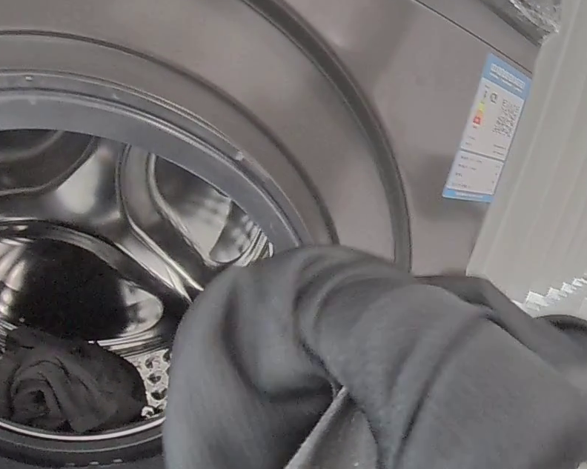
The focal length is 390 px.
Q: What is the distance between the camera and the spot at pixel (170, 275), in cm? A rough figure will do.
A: 54 centimetres
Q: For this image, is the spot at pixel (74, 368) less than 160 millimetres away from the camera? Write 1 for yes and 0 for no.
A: 0
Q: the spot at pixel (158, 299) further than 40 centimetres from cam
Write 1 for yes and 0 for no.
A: 1
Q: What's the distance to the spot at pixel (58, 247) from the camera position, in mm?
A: 463 millimetres
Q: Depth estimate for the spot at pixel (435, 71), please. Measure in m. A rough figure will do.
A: 0.21 metres
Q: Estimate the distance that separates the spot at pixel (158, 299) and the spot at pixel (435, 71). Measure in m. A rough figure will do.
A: 0.49 metres
